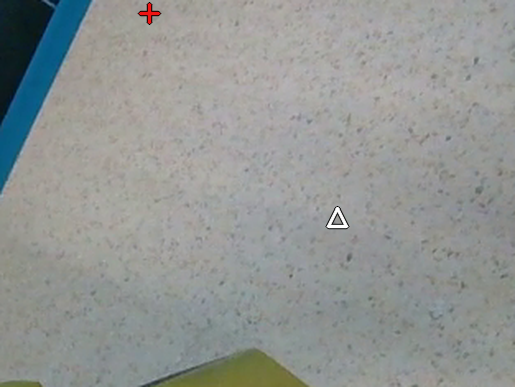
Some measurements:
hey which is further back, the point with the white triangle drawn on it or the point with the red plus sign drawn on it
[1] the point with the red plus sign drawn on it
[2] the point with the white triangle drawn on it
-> 1
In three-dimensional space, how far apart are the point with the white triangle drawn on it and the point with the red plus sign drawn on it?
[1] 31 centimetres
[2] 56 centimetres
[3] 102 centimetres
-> 1
